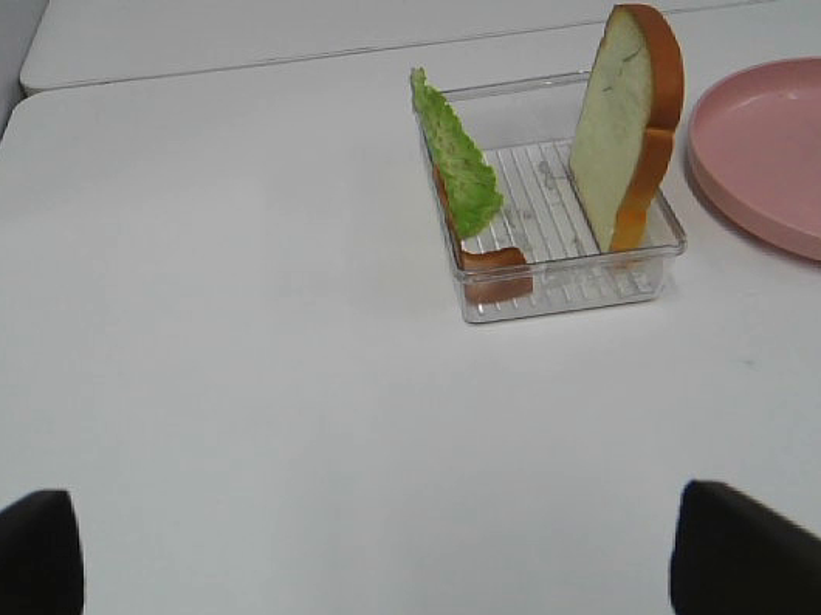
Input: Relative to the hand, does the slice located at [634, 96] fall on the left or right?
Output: right
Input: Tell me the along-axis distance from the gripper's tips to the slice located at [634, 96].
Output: roughly 35.1 centimeters
